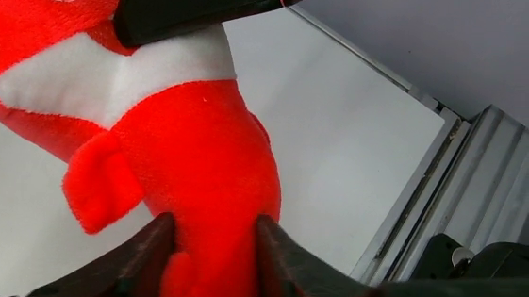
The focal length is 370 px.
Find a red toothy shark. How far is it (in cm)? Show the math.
Pixel: (150, 123)
Edge pixels: (75, 216), (238, 87)
Size in the image = √((238 − 75)² + (216 − 87)²) = 208 px
Actual size ≈ 8.5 cm
Depth = focal length × actual size ÷ size in the image = 370 × 8.5 ÷ 208 = 15.1 cm
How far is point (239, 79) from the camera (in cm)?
42.3
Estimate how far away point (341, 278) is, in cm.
8.2
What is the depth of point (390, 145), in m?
0.42
